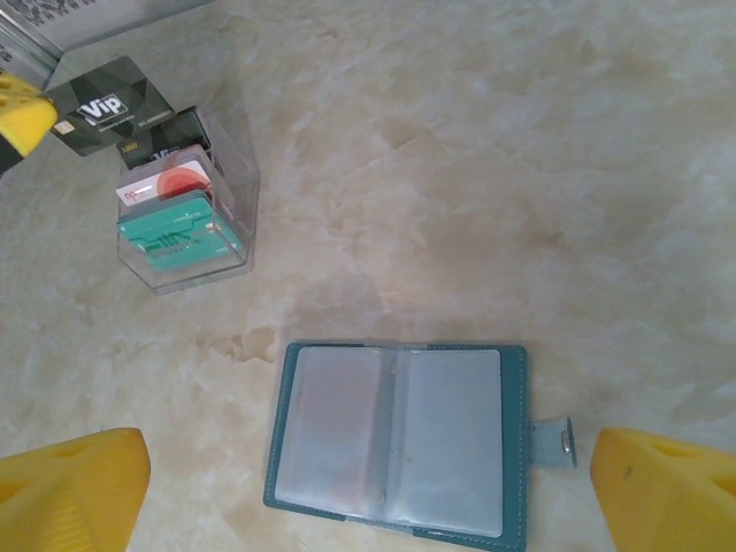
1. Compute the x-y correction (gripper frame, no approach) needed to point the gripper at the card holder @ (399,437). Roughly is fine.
Go 18 millimetres right and 119 millimetres down.
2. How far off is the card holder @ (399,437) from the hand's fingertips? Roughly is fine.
Something like 172 millimetres.
